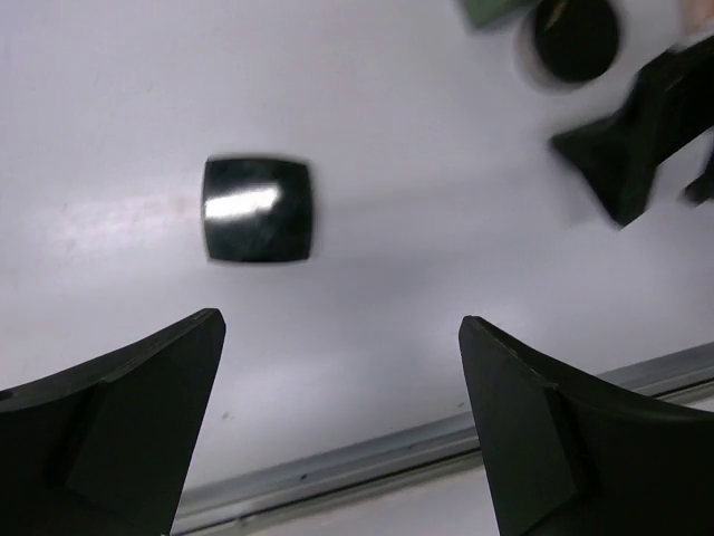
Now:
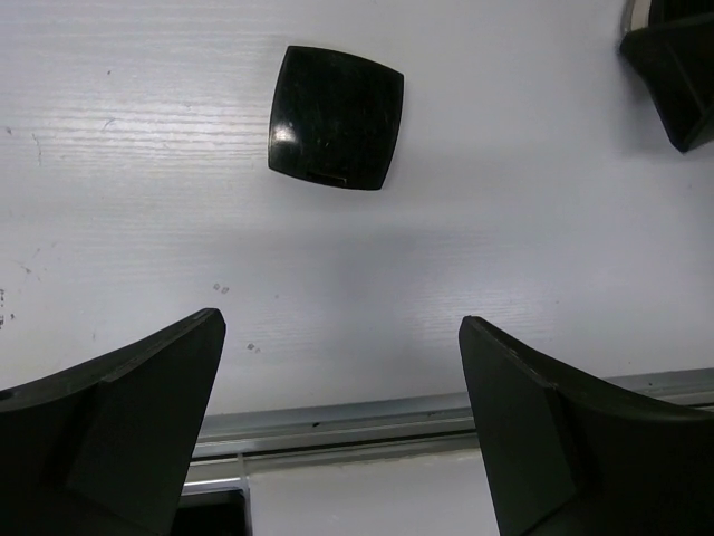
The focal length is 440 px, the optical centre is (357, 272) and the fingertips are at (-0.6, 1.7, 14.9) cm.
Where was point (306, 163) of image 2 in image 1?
[240, 250]
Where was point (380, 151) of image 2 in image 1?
[301, 227]
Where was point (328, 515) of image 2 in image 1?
out of view
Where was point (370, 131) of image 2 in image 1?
[288, 214]
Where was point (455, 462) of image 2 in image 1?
[435, 491]
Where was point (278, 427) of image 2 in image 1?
[268, 485]
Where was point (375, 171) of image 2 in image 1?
[300, 244]
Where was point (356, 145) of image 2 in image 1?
[279, 227]
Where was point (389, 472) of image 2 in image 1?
[375, 512]
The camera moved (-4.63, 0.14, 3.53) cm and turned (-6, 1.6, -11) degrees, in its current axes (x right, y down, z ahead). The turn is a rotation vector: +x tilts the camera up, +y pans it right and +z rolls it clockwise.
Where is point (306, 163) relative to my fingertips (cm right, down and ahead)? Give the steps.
Same point in image 1: (240, 250)
Lens distortion: small
Without the rotation = (240, 250) rotated by (6, -1.6, 11) degrees = (236, 180)
Shift in x = 236 - 306 = -70 px
Pixels from centre = 236 - 357 = -121 px
Depth = (focal length × move right - pixels from centre × move ahead) / shift = (440 × (-4.63) - (-121) × 3.53) / (-70) = (-2037.2 - (-427.13)) / (-70) = -1610.07 / (-70) = 23.0 cm
Right of the camera = (x - centre x) × depth / focal length = (306 - 357) × 23.0 / 440 = -2.7 cm
Down from the camera = (y - centre y) × depth / focal length = (163 - 272) × 23.0 / 440 = -5.7 cm
Offset = (right, down, depth) - fingertips = (-2.7, -5.7, 23.0) - (-0.6, 1.7, 14.9) = (-2.1, -7.4, 8.1) cm
Between the fingers? no
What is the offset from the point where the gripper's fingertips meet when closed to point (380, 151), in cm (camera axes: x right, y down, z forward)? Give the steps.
Same point in image 1: (301, 227)
Lens distortion: small
Without the rotation = (301, 227) rotated by (6, -1.6, 11) degrees = (302, 168)
Shift in x = 302 - 380 = -78 px
Pixels from centre = 302 - 357 = -55 px
Depth = (focal length × move right - pixels from centre × move ahead) / shift = (440 × (-4.63) - (-55) × 3.53) / (-78) = (-2037.2 - (-194.15)) / (-78) = -1843.05 / (-78) = 23.6 cm
Right of the camera = (x - centre x) × depth / focal length = (380 - 357) × 23.6 / 440 = 1.2 cm
Down from the camera = (y - centre y) × depth / focal length = (151 - 272) × 23.6 / 440 = -6.5 cm
Offset = (right, down, depth) - fingertips = (1.2, -6.5, 23.6) - (-0.6, 1.7, 14.9) = (1.8, -8.2, 8.7) cm
Between the fingers? no
